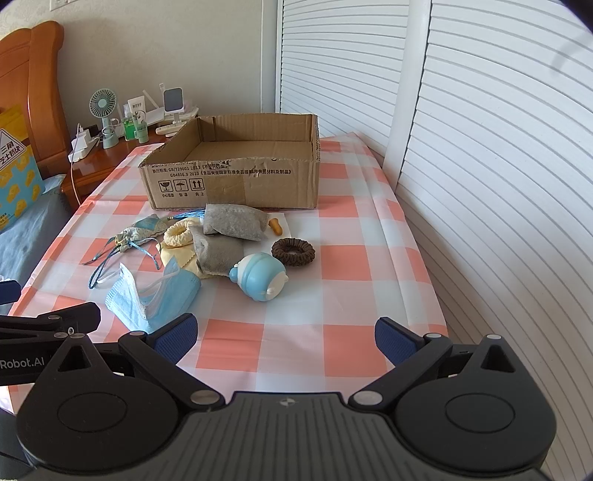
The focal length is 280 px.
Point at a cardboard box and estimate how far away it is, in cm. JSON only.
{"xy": [248, 159], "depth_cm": 32.8}
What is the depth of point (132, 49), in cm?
69.4
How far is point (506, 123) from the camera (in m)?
0.237
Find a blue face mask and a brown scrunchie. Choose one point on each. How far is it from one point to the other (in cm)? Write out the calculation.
Blue face mask: at (145, 309), depth ≈ 20.5 cm
Brown scrunchie: at (295, 252), depth ≈ 31.9 cm
Difference across the image ≈ 13.6 cm
Depth difference = 31.9 − 20.5 = 11.4 cm
Distance = √(difference across the image² + depth difference²) = √(13.6² + 11.4²) = 17.7 cm
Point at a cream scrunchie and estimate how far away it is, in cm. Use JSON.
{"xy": [178, 236], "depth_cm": 31.8}
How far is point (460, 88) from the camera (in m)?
0.284
